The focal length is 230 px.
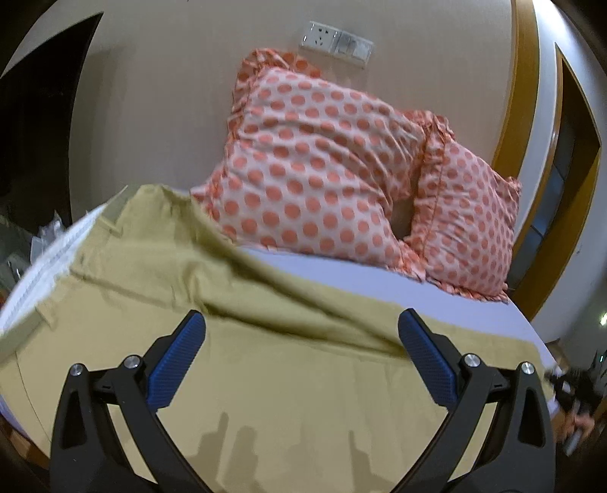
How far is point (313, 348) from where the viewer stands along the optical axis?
0.809 feet

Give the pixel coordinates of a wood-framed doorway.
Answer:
(569, 171)

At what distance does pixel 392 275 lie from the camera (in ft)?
1.54

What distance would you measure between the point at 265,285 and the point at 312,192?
19.9cm

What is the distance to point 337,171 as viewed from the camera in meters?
0.44

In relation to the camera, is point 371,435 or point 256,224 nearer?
point 371,435

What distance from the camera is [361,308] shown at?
299 millimetres

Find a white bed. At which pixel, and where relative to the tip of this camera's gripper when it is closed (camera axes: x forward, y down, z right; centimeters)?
(379, 277), offset (31.4, 2.3, 15.2)

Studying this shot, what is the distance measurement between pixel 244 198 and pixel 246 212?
0.02m

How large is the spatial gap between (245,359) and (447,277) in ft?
1.61

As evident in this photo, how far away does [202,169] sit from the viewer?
1.806ft

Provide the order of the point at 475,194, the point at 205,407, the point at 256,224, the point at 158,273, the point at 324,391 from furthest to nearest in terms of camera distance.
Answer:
the point at 475,194
the point at 256,224
the point at 158,273
the point at 324,391
the point at 205,407

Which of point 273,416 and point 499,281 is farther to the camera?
point 499,281

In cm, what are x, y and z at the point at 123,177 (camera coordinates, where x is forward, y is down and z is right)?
(52.6, -21.4, -54.4)

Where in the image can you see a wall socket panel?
(336, 42)

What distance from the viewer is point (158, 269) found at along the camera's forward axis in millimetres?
244

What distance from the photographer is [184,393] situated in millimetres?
158

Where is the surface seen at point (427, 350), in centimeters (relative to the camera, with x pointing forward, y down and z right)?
(7.6, 4.0, 4.9)

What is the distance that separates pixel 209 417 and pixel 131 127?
70.9 centimetres

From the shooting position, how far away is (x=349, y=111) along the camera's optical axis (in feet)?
1.41
